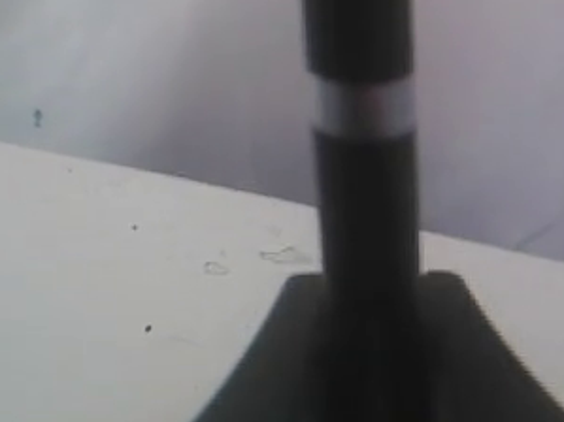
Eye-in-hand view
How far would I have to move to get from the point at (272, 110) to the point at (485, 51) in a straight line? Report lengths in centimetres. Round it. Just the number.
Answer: 11
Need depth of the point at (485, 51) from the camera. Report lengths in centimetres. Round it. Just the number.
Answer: 40
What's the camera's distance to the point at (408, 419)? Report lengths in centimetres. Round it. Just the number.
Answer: 10
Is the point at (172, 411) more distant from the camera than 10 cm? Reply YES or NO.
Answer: YES
